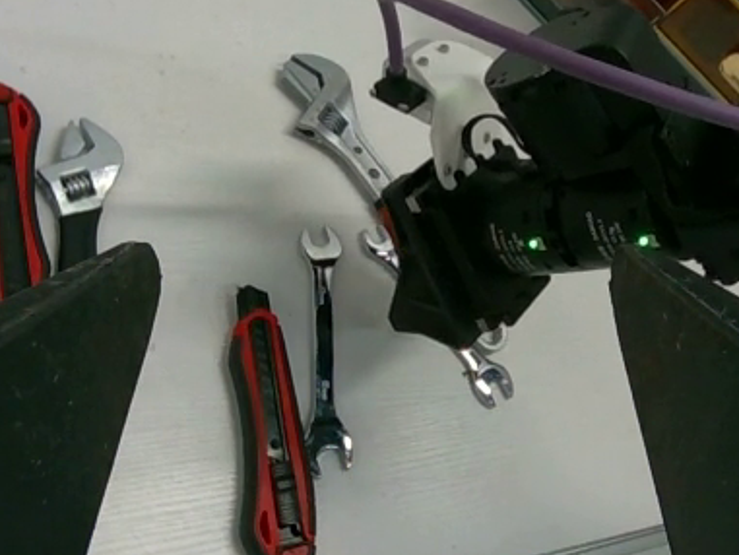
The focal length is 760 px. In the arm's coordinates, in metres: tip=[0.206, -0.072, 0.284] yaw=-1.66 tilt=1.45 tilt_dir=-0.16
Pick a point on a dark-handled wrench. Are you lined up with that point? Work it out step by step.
Dark-handled wrench: at (326, 435)
Going straight down, the gripper lands at: (124, 483)
Error right in the image ≈ 0.105 m
Error up in the image ≈ 0.034 m
Image right, in the arm's axes = (cos(yaw), sin(yaw)) = (cos(-1.66), sin(-1.66)) = (-0.089, -0.996)
Image up, in the arm's axes = (-sin(yaw), cos(yaw)) = (0.996, -0.089)
Move = error right × image right + error up × image up = 0.105 × (-0.089, -0.996) + 0.034 × (0.996, -0.089) = (0.025, -0.108) m
Goal = tip + move = (0.206, -0.072) + (0.025, -0.108) = (0.231, -0.180) m
Length of the move = √(0.025² + (-0.108)²) = 0.111 m
Lined up (within 0.02 m)? 0.111 ≥ 0.02, so no
